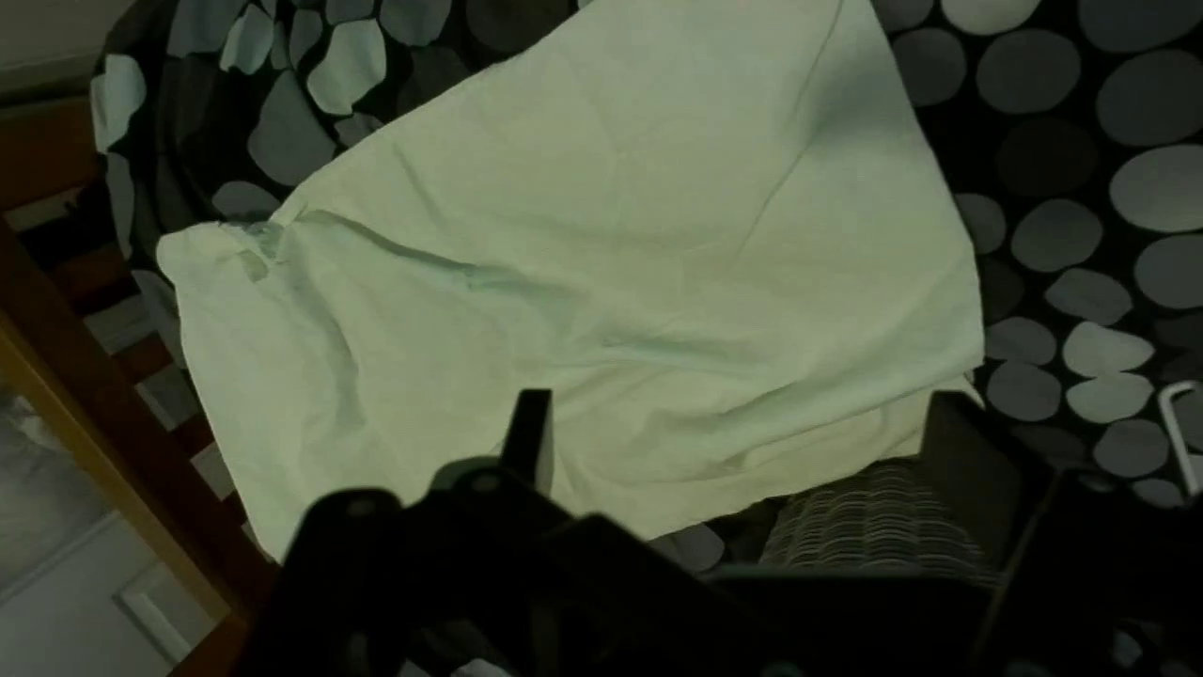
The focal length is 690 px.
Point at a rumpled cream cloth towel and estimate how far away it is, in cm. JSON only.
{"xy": [658, 207], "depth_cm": 43.5}
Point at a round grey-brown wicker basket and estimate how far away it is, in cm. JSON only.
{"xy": [864, 516], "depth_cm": 44.1}
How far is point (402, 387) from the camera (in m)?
0.61
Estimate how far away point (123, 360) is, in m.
0.73
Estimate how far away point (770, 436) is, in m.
0.46
